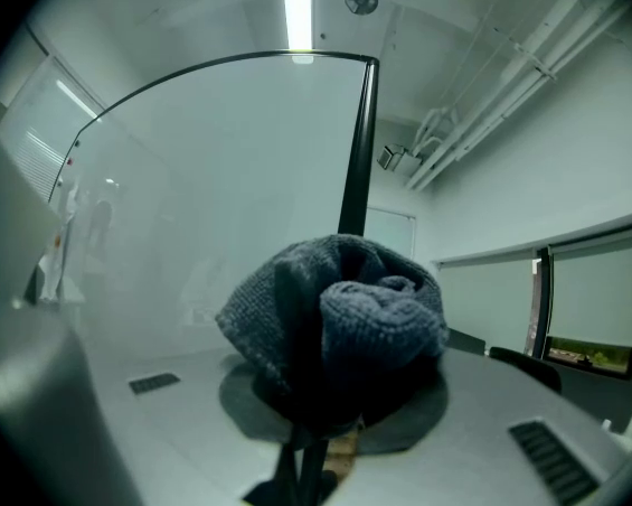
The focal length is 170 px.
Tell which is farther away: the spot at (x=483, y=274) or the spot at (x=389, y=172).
The spot at (x=389, y=172).
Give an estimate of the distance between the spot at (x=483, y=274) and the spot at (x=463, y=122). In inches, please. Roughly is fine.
Around 56 inches.
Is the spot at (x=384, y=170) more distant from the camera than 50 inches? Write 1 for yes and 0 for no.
1
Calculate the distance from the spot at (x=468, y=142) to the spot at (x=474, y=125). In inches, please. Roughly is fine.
Around 7 inches.
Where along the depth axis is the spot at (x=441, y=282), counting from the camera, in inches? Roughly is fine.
Around 70 inches.
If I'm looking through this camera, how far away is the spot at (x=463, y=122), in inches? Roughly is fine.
Around 36 inches.
